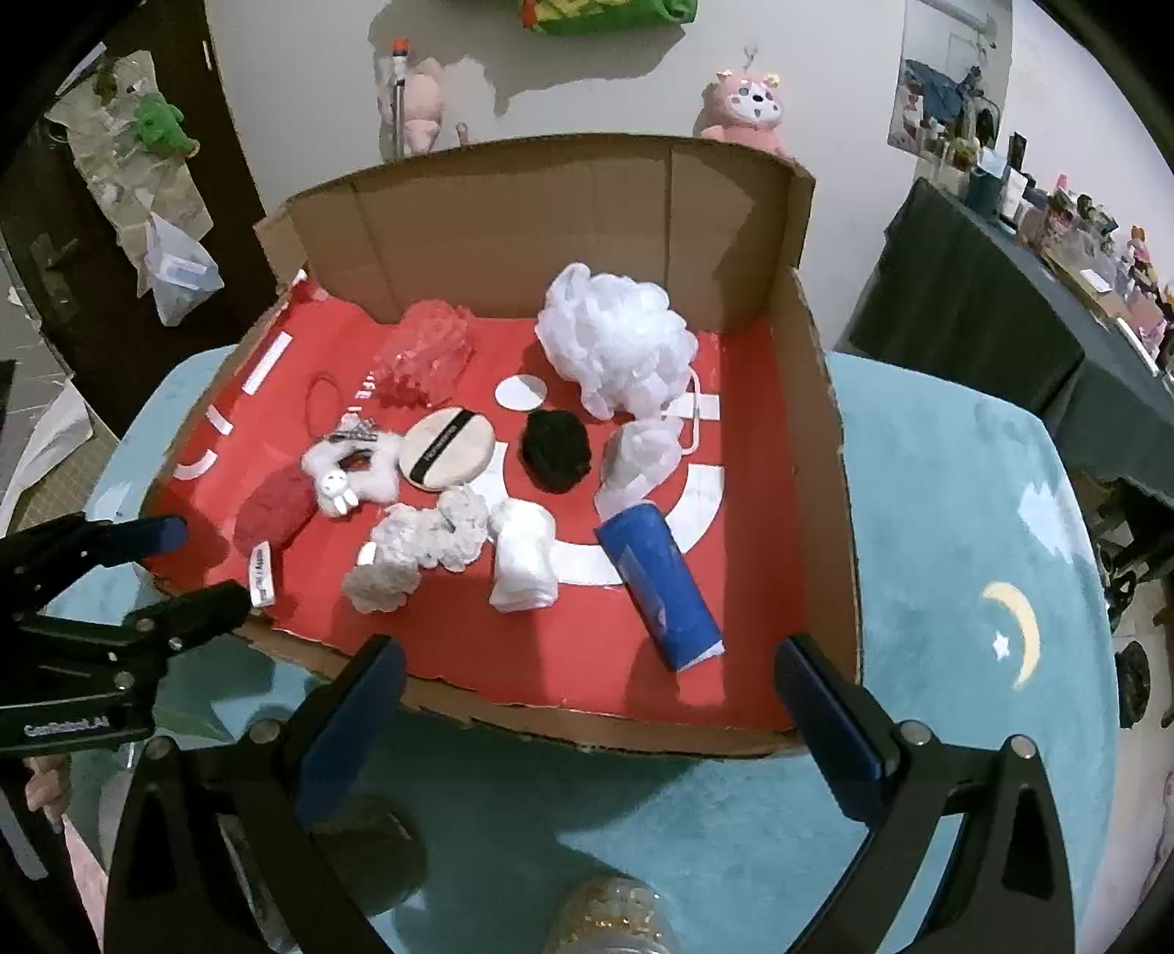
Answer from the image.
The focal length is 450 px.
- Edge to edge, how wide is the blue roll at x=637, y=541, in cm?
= 2.7
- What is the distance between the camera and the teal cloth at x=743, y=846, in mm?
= 139
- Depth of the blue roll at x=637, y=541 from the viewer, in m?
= 0.196
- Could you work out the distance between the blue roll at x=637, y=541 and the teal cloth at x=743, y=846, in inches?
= 5.7
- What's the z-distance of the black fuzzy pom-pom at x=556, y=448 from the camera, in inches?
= 8.3
